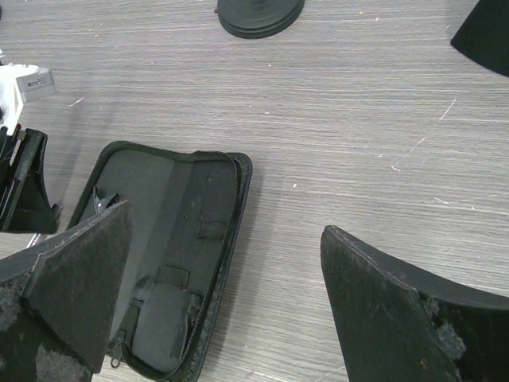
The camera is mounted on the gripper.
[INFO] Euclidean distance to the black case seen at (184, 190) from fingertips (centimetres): 22
